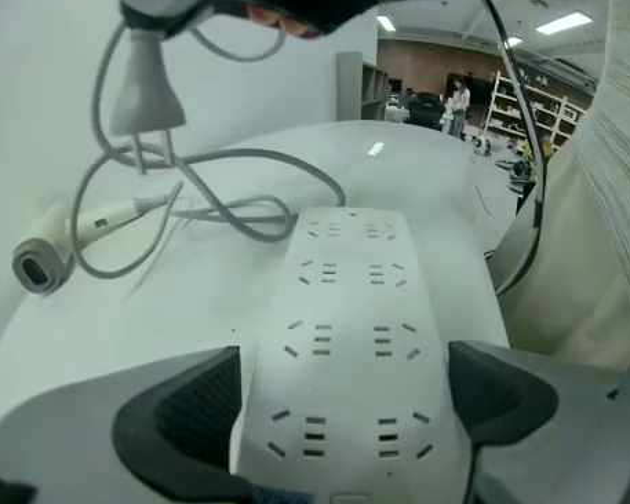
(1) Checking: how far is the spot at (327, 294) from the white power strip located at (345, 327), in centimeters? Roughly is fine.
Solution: 2 centimetres
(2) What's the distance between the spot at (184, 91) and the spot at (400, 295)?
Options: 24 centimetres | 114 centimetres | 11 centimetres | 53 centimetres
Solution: 53 centimetres
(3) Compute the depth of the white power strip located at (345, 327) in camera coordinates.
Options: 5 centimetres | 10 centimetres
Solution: 10 centimetres
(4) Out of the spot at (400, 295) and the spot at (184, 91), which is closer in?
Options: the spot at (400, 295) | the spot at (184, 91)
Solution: the spot at (400, 295)
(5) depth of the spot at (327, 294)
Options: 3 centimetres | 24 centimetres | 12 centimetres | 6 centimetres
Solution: 12 centimetres
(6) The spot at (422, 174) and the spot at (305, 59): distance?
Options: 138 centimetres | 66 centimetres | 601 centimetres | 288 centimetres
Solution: 66 centimetres
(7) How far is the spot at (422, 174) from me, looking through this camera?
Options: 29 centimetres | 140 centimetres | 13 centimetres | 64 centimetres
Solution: 29 centimetres
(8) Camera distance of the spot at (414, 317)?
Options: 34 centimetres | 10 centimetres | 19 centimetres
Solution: 10 centimetres
